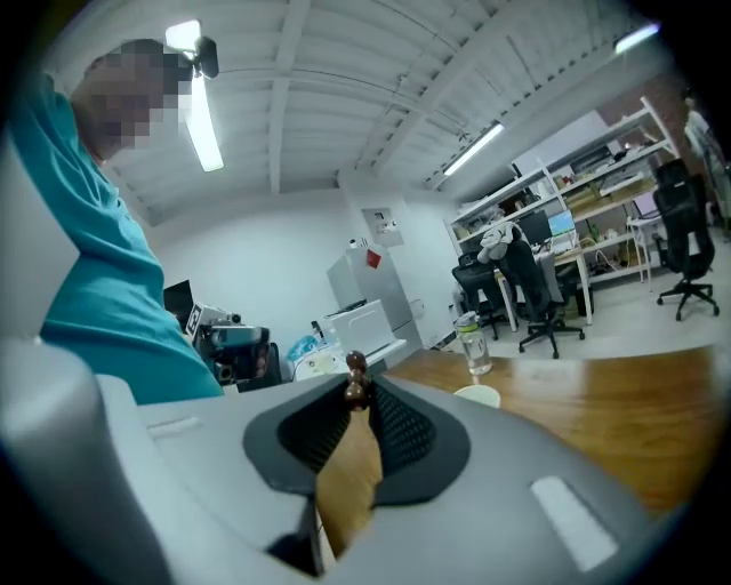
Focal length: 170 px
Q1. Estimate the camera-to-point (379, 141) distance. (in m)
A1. Depth: 2.85 metres.

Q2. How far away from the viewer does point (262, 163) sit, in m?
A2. Approximately 2.33 metres.

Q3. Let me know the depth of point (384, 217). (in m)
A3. It's about 3.47 metres away.

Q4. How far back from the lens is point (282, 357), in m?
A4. 2.31 metres.

